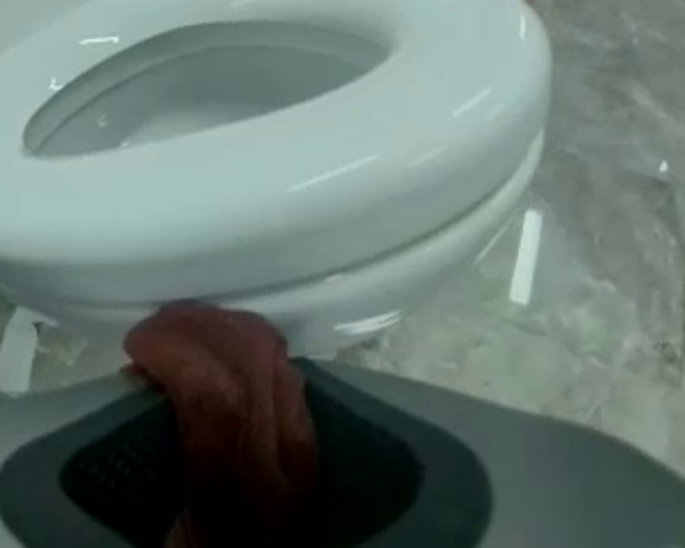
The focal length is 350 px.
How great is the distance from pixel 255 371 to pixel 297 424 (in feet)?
0.067

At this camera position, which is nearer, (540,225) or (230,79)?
(230,79)

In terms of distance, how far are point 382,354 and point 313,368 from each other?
1.331 ft

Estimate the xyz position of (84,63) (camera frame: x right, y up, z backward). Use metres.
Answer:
(-0.252, 0.205, -0.240)

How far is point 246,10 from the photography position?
0.238m

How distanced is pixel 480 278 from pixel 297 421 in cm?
50.6

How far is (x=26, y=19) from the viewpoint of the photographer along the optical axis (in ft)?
0.728

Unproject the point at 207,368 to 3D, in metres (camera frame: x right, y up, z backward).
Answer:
(-0.035, -0.027, -0.090)

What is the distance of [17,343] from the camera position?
1.660ft

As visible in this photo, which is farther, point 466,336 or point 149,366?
point 466,336

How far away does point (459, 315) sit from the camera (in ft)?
1.718

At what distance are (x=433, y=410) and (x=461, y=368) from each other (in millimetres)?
428

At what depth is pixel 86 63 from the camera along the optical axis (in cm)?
24.1

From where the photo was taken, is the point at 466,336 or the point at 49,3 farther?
the point at 466,336

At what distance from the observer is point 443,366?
1.597 ft

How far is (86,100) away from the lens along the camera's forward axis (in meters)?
0.264

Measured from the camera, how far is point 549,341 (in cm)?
49.8
